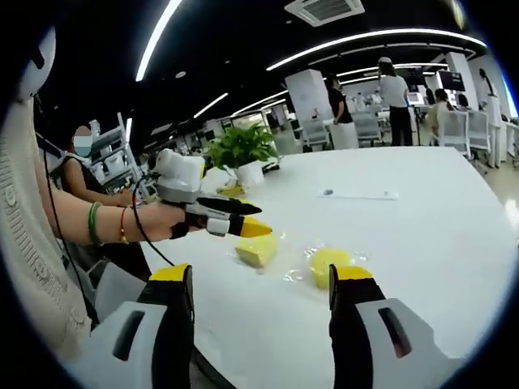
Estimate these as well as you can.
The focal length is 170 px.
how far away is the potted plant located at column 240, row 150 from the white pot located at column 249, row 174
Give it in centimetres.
15.4 centimetres
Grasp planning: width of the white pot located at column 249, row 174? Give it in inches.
5.1 inches
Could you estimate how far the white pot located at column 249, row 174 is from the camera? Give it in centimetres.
87.3 centimetres
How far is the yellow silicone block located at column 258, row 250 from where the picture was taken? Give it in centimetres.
37.1 centimetres
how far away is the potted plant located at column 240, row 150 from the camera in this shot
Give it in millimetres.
763 millimetres
